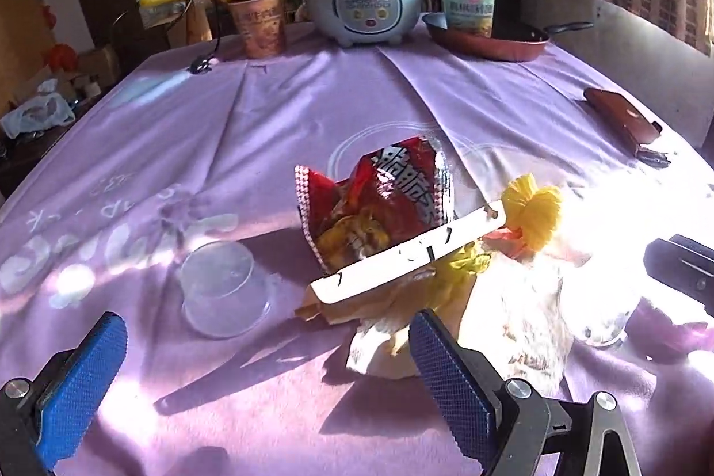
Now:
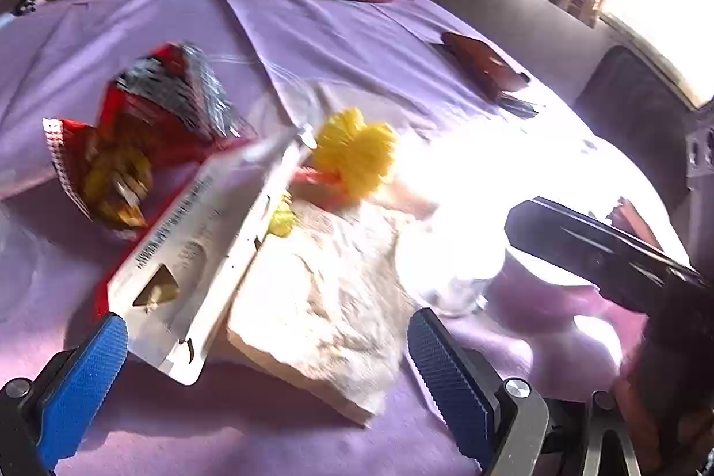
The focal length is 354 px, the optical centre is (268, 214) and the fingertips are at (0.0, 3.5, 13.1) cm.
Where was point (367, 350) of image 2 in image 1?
[540, 368]
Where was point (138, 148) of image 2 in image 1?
[377, 220]
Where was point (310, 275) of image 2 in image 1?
[505, 306]
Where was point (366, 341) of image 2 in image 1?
[539, 361]
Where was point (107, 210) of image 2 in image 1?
[338, 262]
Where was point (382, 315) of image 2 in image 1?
[551, 341]
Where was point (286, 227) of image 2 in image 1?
[484, 267]
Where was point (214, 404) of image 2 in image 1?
[425, 410]
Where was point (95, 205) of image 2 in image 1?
[327, 255]
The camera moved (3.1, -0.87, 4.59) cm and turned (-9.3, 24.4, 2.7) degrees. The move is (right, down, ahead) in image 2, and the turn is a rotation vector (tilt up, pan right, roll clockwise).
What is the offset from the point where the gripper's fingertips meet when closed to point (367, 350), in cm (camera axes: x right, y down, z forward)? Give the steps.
Match in image 1: (540, 368)
Lens distortion: too large to triangulate
Estimated depth ≈ 12.9 cm
Right of the camera ≈ 3.9 cm
Down from the camera ≈ 5.4 cm
From the fingertips = (right, down, depth) − fingertips = (3.9, 5.4, 12.9) − (0.0, 3.5, 13.1) = (3.9, 1.9, -0.2) cm
Would the fingertips close on that exact spot? maybe
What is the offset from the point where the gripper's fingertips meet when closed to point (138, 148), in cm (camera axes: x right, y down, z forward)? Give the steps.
Match in image 1: (377, 220)
Lens distortion: too large to triangulate
Estimated depth ≈ 15.9 cm
Right of the camera ≈ -6.2 cm
Down from the camera ≈ -3.1 cm
From the fingertips = (right, down, depth) − fingertips = (-6.2, -3.1, 15.9) − (0.0, 3.5, 13.1) = (-6.2, -6.6, 2.8) cm
Would the fingertips close on that exact spot? no
